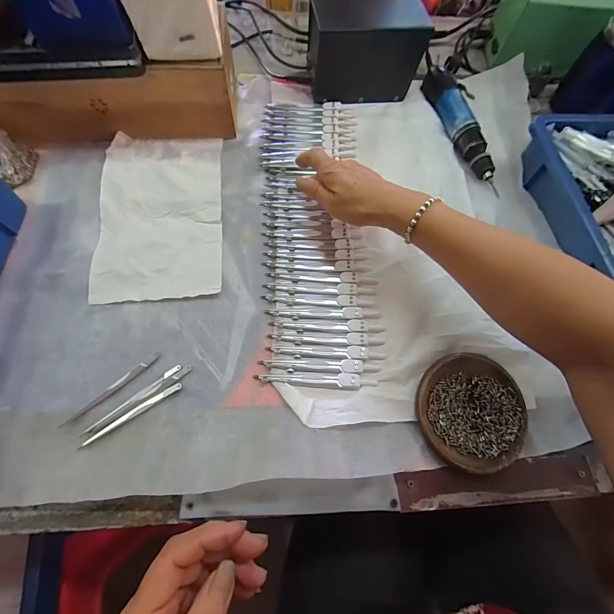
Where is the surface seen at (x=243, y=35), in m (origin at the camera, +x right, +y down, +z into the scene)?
(-0.111, -0.474, 0.543)

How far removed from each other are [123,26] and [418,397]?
495 mm

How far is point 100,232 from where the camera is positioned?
0.391 metres

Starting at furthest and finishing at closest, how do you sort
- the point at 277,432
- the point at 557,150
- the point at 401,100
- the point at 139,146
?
the point at 401,100 → the point at 139,146 → the point at 557,150 → the point at 277,432

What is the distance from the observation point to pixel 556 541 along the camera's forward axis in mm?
380

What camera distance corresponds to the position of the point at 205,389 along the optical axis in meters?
0.328

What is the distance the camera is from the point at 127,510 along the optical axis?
0.290m

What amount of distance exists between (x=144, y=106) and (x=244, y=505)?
501 millimetres

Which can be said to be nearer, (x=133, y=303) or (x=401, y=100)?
(x=133, y=303)

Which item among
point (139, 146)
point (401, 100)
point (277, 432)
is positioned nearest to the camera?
point (277, 432)

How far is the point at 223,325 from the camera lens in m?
0.359

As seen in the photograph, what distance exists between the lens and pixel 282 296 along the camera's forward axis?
14.68 inches

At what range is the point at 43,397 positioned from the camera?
0.316 m

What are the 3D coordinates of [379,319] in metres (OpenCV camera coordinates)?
(0.086, 0.015, 0.369)

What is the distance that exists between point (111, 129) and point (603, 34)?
0.733m

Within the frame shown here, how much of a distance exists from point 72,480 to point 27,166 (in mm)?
411

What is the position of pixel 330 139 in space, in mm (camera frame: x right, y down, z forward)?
(34, -244, 453)

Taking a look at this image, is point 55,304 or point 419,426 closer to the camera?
point 419,426

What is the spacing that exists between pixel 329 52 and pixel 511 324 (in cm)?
43.1

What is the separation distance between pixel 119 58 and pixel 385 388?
0.468 meters

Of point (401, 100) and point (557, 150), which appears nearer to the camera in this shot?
point (557, 150)

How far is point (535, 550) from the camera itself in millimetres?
383

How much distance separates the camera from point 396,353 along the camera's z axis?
13.67 inches
